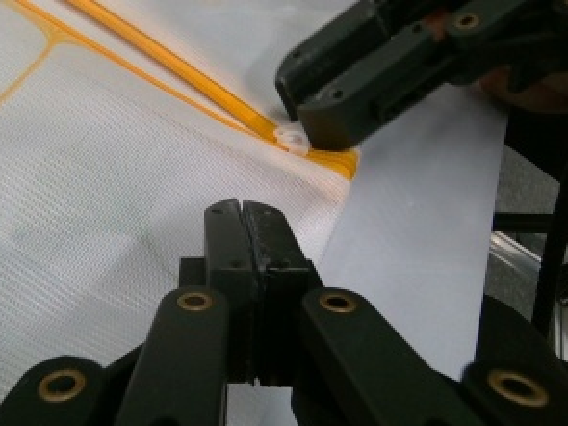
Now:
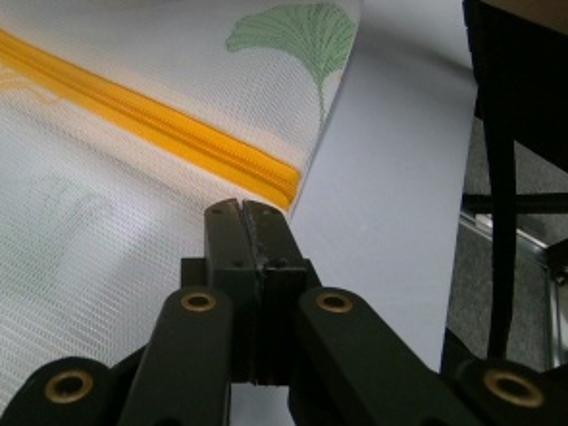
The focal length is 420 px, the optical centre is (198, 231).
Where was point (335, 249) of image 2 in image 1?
[386, 220]
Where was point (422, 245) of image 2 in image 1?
[463, 225]
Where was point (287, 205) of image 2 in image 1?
[350, 178]
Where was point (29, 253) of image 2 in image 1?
[125, 194]
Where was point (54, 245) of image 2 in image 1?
[145, 189]
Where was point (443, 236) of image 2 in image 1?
[482, 219]
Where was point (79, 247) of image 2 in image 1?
[167, 193]
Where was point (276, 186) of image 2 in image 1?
[339, 162]
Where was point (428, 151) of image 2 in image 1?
[470, 143]
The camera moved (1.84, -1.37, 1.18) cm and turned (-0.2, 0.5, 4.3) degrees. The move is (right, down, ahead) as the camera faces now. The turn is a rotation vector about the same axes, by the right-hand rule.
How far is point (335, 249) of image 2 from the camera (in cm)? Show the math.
Same point in image 1: (386, 220)
Lens distortion: small
With the camera's turn undone = (386, 220) rotated by (0.2, -0.5, -4.3) degrees = (380, 205)
Disparity in x = 380 - 335 = 45 px
Pixels from centre = 380 - 198 = 182 px
Depth = (focal length × move right - pixels from centre × move ahead) / disparity = (420 × 1.84 - 182 × 1.18) / 45 = (772.8 - 214.76) / 45 = 558.04 / 45 = 12.4 cm
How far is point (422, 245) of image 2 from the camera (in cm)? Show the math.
Same point in image 1: (463, 225)
Lens distortion: small
With the camera's turn undone = (463, 225) rotated by (0.2, -0.5, -4.3) degrees = (457, 204)
Disparity in y = 204 - 245 = -41 px
Pixels from centre = 204 - 231 = -27 px
Depth = (focal length × move down - pixels from centre × move ahead) / disparity = (420 × (-1.37) - (-27) × 1.18) / (-41) = (-575.4 - (-31.86)) / (-41) = -543.54 / (-41) = 13.3 cm
